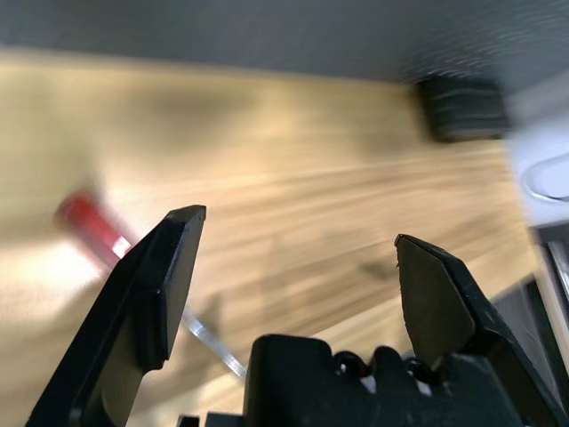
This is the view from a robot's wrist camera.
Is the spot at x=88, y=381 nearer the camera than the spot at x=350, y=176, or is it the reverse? spot at x=88, y=381
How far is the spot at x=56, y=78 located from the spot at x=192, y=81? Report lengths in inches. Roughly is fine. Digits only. 4
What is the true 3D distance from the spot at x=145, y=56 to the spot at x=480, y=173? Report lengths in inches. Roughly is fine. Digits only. 15
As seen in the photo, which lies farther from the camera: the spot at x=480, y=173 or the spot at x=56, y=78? spot at x=480, y=173
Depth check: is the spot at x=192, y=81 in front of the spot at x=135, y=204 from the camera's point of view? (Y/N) N
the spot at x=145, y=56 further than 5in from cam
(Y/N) Y
